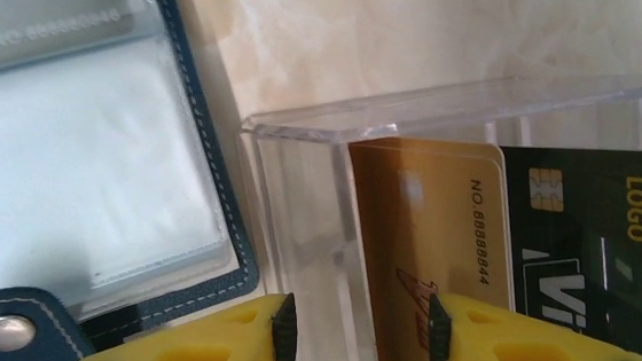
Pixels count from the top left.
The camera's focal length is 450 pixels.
<question>how far is the gold card at (431,197) in front of gripper along the direction its pointing
[inches] Leave out the unit.</question>
<answer>0.9</answer>
<question>How far is the black card at (592,212) from the end effector fingertips, in inches? Leave out the unit.</question>
<answer>2.3</answer>
<question>Is the gold card at (431,197) to your left, gripper-wise?</question>
<answer>no</answer>
